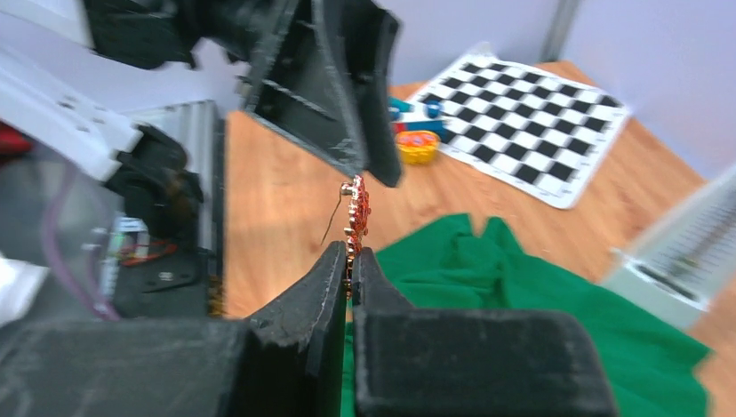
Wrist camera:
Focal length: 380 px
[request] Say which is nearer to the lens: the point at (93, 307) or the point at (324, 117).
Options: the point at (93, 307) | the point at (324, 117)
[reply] the point at (324, 117)
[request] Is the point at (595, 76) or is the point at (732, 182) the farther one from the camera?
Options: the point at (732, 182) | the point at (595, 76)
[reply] the point at (595, 76)
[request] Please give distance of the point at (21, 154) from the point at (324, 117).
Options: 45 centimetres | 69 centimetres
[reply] 69 centimetres
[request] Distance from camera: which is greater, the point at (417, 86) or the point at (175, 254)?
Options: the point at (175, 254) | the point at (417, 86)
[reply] the point at (417, 86)
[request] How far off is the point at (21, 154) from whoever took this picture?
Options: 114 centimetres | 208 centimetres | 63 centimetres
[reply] 63 centimetres
